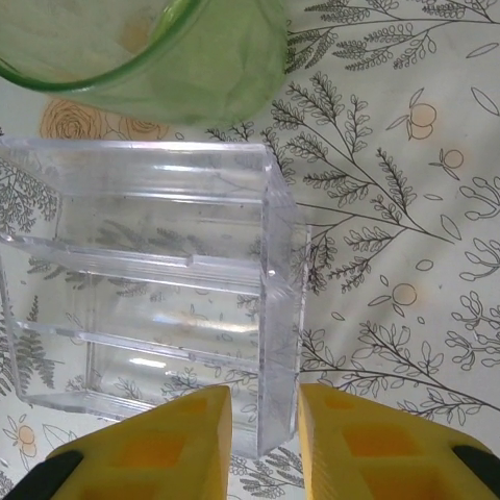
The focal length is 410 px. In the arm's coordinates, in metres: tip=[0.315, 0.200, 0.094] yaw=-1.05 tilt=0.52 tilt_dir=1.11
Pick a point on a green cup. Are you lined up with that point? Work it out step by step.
Green cup: at (177, 61)
Spot straight below the gripper: (321, 331)
Offset right in the picture ≈ -0.019 m
Offset up in the picture ≈ 0.080 m
Picture right, in the arm's axes = (cos(yaw), sin(yaw)) = (cos(-1.05), sin(-1.05)) = (0.498, -0.867)
Picture up, in the arm's axes = (-sin(yaw), cos(yaw)) = (0.867, 0.498)
Move = offset right · picture right + offset up · picture up = -0.019 · (0.498, -0.867) + 0.080 · (0.867, 0.498) = (0.060, 0.056) m
Goal = tip + move = (0.315, 0.200) + (0.060, 0.056) = (0.375, 0.256) m
Distance to move = √(0.060² + 0.056²) = 0.082 m
Lined up (within 0.02 m)? 0.082 ≥ 0.02, so no
